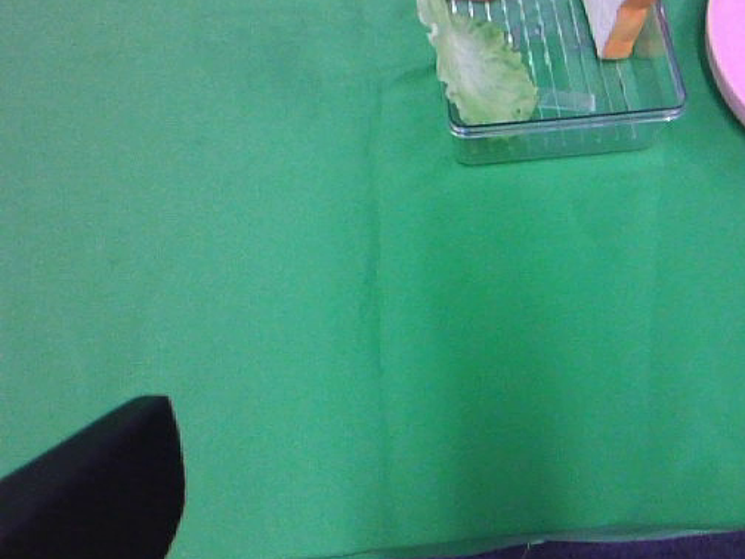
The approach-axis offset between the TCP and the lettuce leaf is 34.6 cm.
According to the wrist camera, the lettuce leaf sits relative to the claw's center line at 0.7 cm up.
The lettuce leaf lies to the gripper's right.
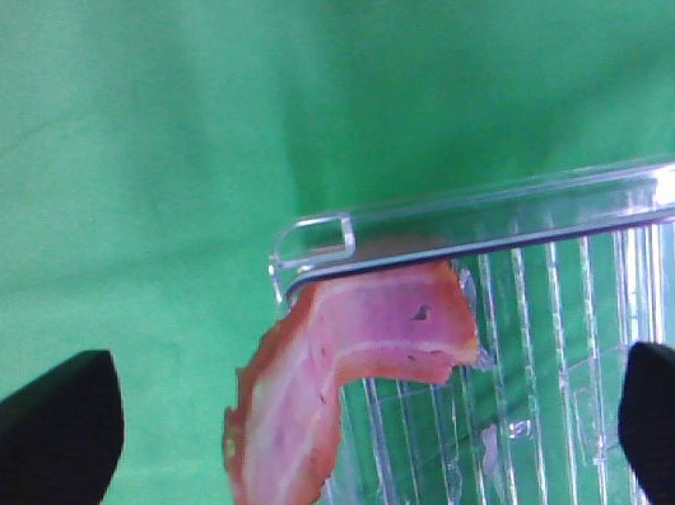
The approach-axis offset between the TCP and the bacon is 7.9 cm.
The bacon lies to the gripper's right.
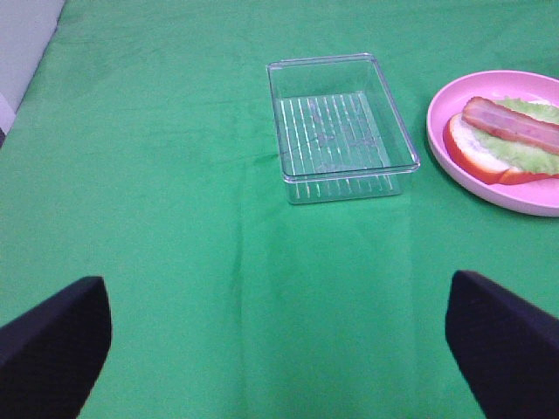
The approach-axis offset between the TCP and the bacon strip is 36.0 cm.
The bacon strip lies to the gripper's right.
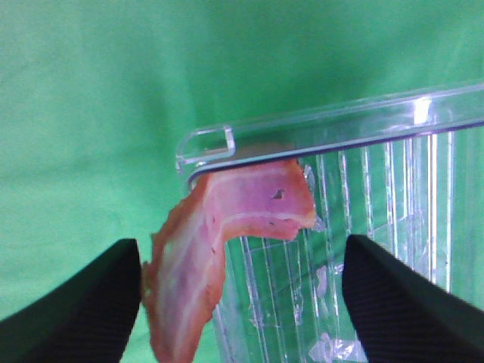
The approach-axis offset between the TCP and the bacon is 6.6 cm.
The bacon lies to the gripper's right.
